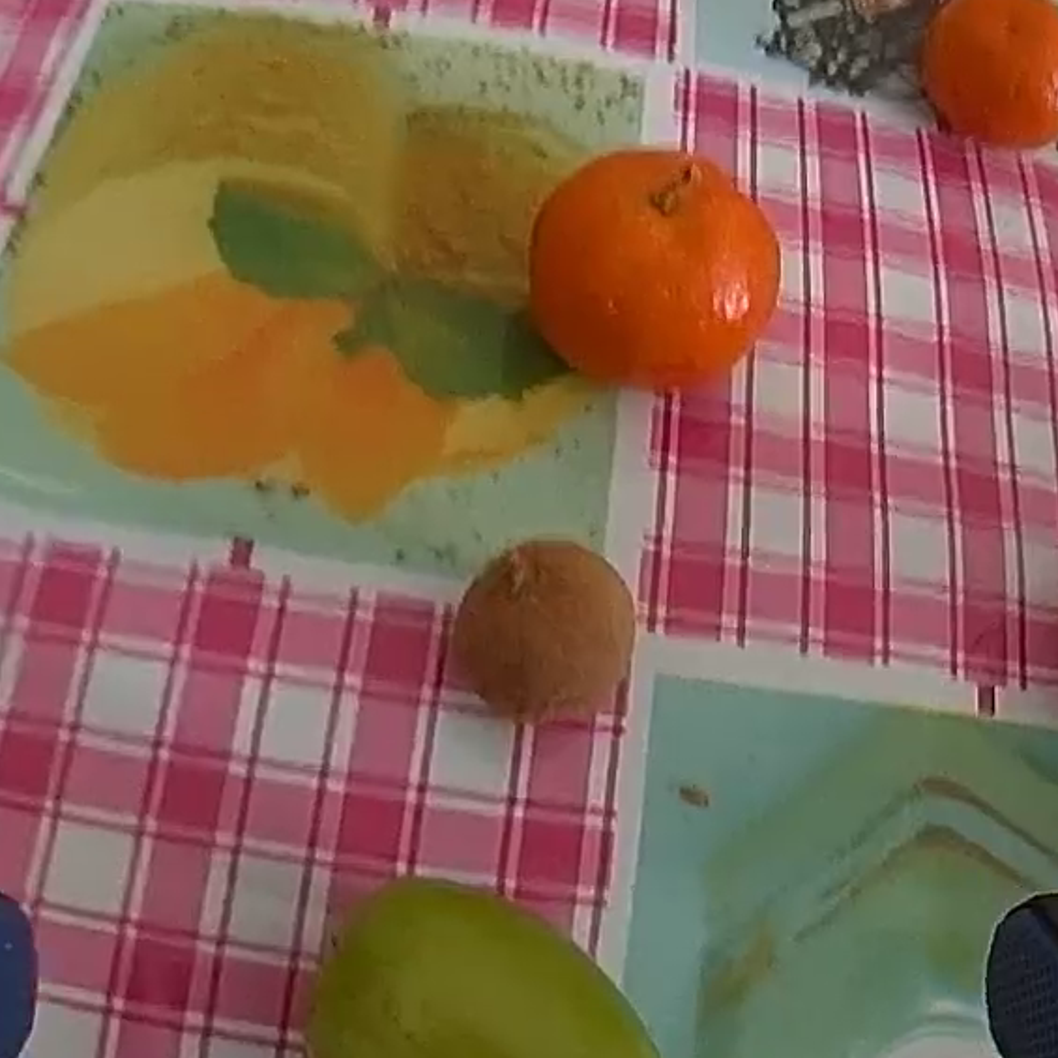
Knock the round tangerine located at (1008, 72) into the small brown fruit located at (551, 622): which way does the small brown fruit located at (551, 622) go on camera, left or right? left
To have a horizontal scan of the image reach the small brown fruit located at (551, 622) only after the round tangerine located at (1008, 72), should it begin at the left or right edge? right
